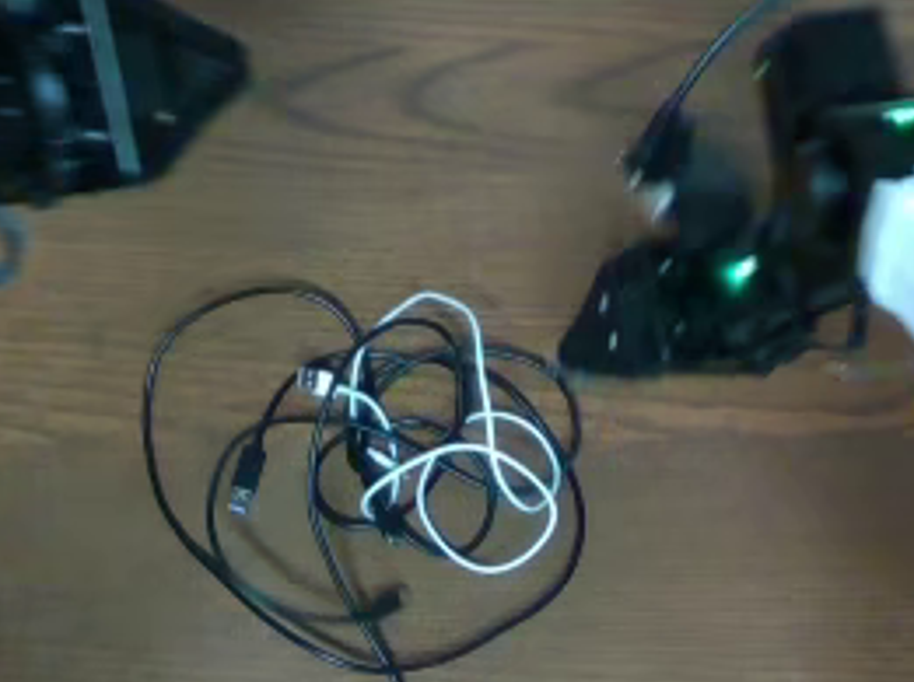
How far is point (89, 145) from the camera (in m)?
0.50
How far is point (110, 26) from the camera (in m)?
0.48
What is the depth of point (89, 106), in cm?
49.7
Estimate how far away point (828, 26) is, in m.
0.72
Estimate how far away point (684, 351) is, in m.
0.79
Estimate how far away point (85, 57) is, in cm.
49.1
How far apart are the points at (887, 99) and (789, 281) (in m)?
0.09
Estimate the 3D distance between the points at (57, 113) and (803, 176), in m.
0.33
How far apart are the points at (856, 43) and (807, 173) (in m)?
0.10
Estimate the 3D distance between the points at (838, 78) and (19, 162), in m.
0.41
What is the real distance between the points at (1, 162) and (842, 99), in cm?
41.1
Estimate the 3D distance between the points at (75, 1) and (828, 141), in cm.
34.2
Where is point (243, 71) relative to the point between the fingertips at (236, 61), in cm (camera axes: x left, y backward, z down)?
-0.3, 0.4, 0.5
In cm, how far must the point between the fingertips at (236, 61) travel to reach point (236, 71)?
1.0
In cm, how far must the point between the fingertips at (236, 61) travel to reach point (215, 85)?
2.3
